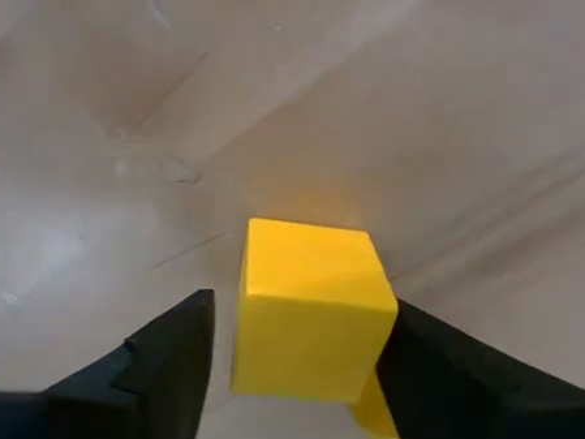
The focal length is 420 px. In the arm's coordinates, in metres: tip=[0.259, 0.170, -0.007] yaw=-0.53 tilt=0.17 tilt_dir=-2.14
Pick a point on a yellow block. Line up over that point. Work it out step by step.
Yellow block: at (312, 306)
Going straight down, the gripper lands at: (298, 311)
Offset right in the picture ~ 0.000 m
Offset up in the picture ~ 0.020 m
Picture right, in the arm's axes = (cos(yaw), sin(yaw)) = (cos(-0.53), sin(-0.53)) = (0.863, -0.506)
Picture up, in the arm's axes = (-sin(yaw), cos(yaw)) = (0.506, 0.863)
Move = offset right * picture right + offset up * picture up = 0.000 * (0.863, -0.506) + 0.020 * (0.506, 0.863) = (0.010, 0.017) m
Goal = tip + move = (0.259, 0.170) + (0.010, 0.017) = (0.269, 0.187) m
Length of the move = sqrt(0.010**2 + 0.017**2) = 0.01972 m
Lined up before the move (within 0.02 m)? 0.01972 < 0.02, so yes
